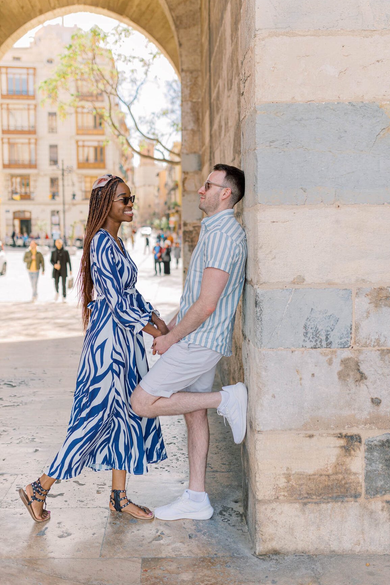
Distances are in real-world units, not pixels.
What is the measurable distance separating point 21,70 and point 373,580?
200ft

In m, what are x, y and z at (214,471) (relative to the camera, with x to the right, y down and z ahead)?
(0.13, 1.17, 3.87)

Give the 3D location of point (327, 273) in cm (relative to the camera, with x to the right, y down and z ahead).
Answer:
(62, -9, 277)

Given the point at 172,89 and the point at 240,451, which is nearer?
the point at 240,451

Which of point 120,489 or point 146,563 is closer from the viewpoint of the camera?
point 146,563

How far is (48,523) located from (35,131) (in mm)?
57812

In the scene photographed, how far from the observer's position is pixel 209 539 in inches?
118

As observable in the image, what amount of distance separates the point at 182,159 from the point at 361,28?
18.8 feet

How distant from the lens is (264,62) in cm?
269

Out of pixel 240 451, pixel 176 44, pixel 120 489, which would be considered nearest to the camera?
pixel 120 489

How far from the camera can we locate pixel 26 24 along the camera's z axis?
10.5m

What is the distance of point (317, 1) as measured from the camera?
2687 millimetres

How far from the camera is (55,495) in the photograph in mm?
3564

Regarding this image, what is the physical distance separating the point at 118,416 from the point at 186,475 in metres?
0.89

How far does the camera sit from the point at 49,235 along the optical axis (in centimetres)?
5567

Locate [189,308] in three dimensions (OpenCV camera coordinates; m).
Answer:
(-0.03, 0.08, 3.02)

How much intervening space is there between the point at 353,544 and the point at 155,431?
47.2 inches

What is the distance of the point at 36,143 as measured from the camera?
5665 cm

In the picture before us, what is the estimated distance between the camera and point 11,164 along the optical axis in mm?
56674

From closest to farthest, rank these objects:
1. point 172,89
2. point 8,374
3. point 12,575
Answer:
point 12,575 < point 8,374 < point 172,89

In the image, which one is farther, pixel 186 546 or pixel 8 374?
pixel 8 374

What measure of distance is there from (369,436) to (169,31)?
945 cm

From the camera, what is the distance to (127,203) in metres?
3.34
